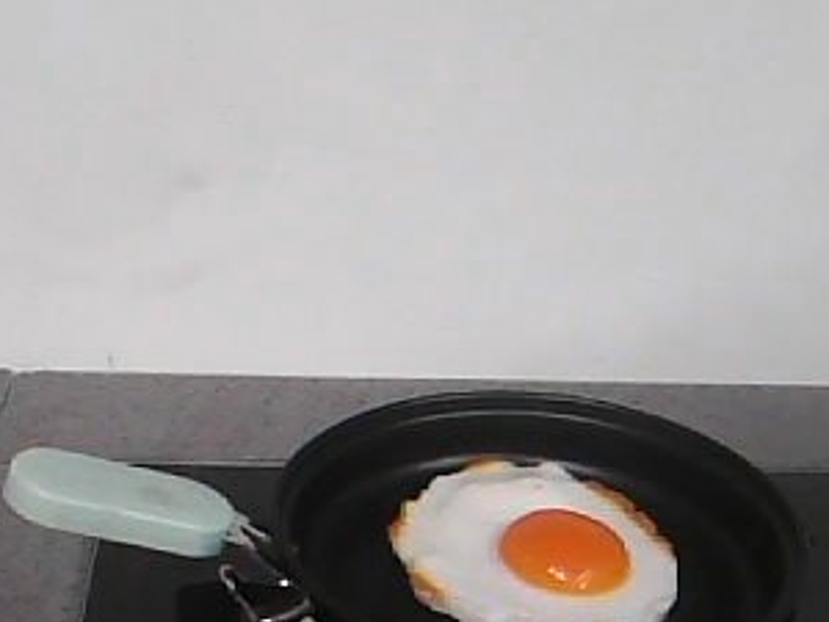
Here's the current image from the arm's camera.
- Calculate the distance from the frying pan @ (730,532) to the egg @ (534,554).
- 73 mm
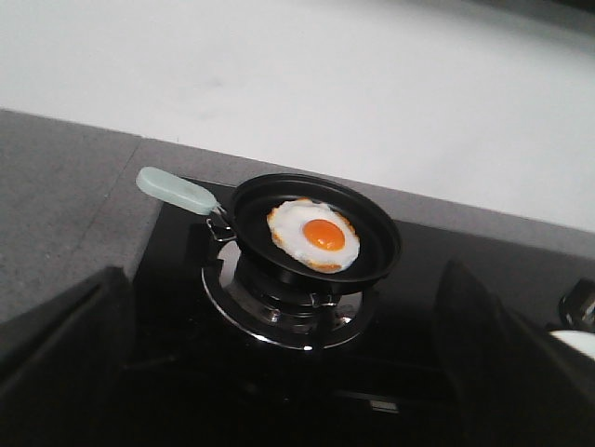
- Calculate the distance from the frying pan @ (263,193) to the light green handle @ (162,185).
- 128 mm
